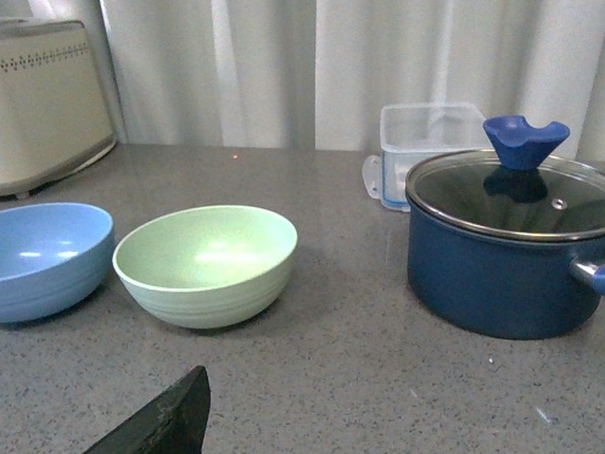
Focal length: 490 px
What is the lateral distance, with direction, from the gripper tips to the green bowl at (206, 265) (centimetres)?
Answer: Around 14.1 centimetres to the left.
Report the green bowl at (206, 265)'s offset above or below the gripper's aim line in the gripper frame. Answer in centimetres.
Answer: Move the gripper 13.5 centimetres down.
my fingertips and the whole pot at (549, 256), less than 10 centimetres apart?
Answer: no
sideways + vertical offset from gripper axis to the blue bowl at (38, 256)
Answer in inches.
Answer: It's 11.3 inches to the left and 5.0 inches down.
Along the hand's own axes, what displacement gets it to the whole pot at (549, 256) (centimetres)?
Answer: The fingertips will meet the whole pot at (549, 256) after a gripper-frame move of 11.2 centimetres to the right, 7.6 centimetres down and 19.5 centimetres forward.
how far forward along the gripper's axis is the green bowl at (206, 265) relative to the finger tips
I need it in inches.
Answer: The green bowl at (206, 265) is 11.3 inches ahead.
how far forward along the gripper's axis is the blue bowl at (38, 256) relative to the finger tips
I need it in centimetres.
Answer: Something like 29.0 centimetres.
